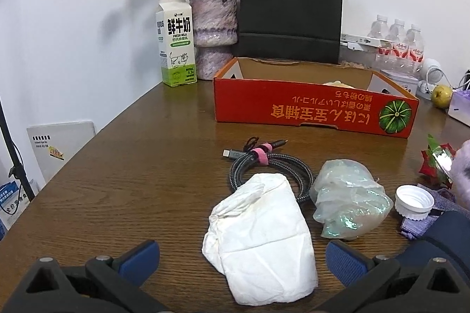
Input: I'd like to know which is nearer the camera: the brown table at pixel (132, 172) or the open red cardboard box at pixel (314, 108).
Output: Of the brown table at pixel (132, 172) and the open red cardboard box at pixel (314, 108), the shallower in depth is the brown table.
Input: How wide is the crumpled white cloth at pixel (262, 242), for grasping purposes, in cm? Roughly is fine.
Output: The physical width of the crumpled white cloth at pixel (262, 242) comes out to 8 cm.
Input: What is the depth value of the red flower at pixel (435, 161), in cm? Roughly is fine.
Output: From where the picture was taken, the red flower at pixel (435, 161) is about 26 cm away.
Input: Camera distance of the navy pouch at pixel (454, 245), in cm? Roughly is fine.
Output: The camera is separated from the navy pouch at pixel (454, 245) by 15 cm.
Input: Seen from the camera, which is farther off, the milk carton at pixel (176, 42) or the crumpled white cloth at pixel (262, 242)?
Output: In this photo, of the milk carton at pixel (176, 42) and the crumpled white cloth at pixel (262, 242), the more distant one is the milk carton.
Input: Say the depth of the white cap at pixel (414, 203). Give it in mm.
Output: The camera is separated from the white cap at pixel (414, 203) by 202 mm.
